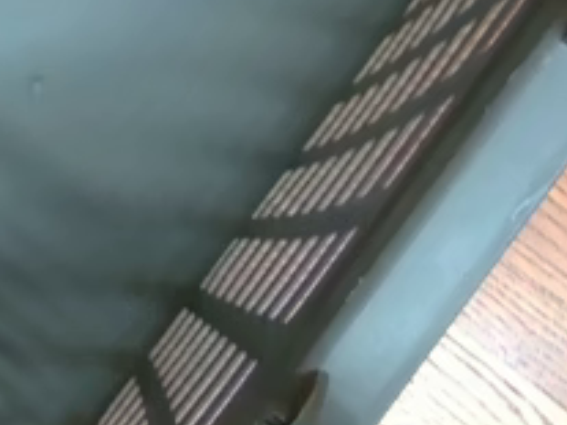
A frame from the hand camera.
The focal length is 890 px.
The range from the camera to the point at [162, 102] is 16in.
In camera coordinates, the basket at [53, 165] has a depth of 16in.
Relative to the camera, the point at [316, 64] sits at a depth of 16in.
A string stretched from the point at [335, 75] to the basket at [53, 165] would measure 5in.
